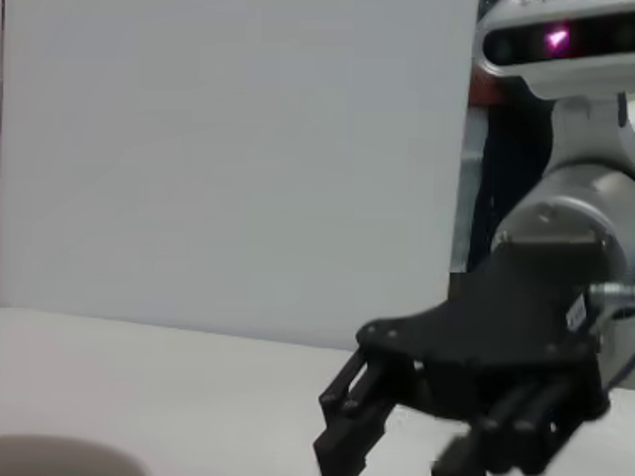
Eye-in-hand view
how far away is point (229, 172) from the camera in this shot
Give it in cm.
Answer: It's 84.2 centimetres away.
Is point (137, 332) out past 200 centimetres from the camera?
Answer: Nope
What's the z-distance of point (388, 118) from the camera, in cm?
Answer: Close to 80.9 centimetres.
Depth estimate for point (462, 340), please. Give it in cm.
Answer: Depth: 36.7 centimetres.
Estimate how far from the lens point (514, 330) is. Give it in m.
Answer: It's 0.368 metres away.
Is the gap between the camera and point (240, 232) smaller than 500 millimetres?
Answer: Nope
